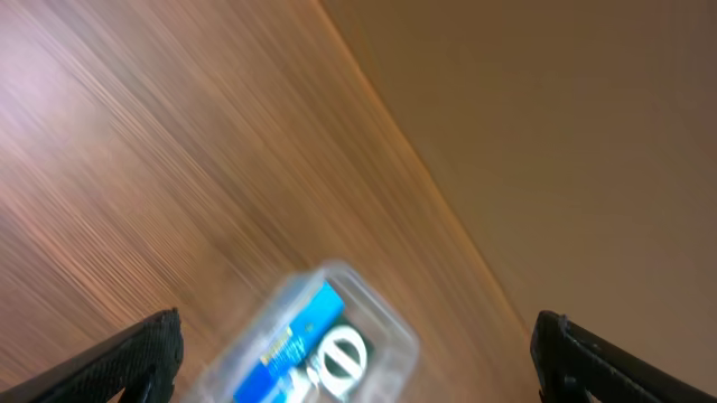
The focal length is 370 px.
1. Quick one: the surface at (338, 242) or the surface at (242, 240), which is farther out from the camera?
The surface at (338, 242).
2. Tell me how far into the scene the surface at (415, 386) sits, measured from the camera.
17.9 in.
3. What is the distance between the camera and the surface at (170, 293)?
12.9 in.
4. I'd like the distance from the camera to the surface at (163, 330).
3.4 in.
5. Checking: how far is the surface at (464, 207) from my camera right now?
20.1 in.
6. what is distance of the surface at (329, 91) to the camera
17.7 in.
